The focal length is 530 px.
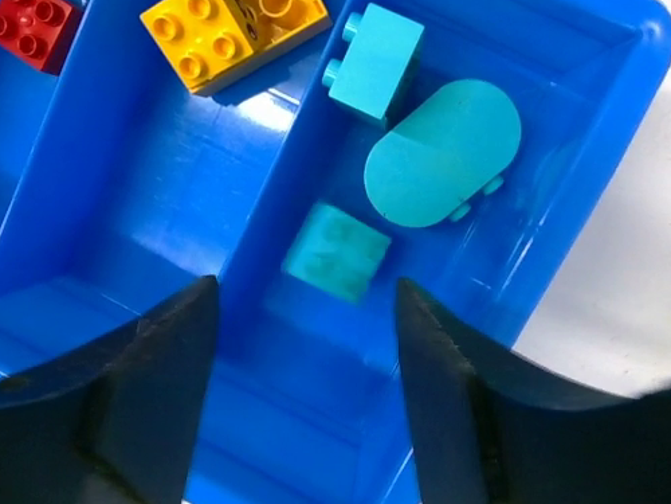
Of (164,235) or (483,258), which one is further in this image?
(164,235)

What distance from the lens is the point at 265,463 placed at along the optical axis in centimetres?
19.6

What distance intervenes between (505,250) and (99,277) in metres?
0.19

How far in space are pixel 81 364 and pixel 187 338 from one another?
0.03 m

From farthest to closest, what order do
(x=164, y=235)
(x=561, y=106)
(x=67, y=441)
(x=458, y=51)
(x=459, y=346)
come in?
(x=164, y=235)
(x=458, y=51)
(x=561, y=106)
(x=459, y=346)
(x=67, y=441)

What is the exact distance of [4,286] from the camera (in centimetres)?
20.9

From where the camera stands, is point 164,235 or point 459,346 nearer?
point 459,346

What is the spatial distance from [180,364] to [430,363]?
0.05m

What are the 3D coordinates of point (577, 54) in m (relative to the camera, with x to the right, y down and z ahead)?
(0.080, -0.065, 0.172)

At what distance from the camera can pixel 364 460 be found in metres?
0.22

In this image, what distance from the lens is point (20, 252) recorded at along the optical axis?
20.8 centimetres

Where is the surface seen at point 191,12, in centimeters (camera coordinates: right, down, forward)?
(-5.1, -8.5, 18.1)

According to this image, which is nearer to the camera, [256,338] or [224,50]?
[224,50]

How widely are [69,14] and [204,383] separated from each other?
17.6cm

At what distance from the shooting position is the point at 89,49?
184 millimetres

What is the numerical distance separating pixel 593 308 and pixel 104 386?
217mm

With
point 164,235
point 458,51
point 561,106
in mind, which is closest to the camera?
point 561,106

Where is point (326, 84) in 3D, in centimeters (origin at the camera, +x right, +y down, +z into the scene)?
(-0.3, -5.5, 17.0)

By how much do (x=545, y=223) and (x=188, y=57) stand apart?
137mm

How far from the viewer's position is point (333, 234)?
0.21 metres

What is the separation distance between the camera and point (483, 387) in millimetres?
74

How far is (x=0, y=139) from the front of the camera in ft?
0.81

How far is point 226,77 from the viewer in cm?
20.8
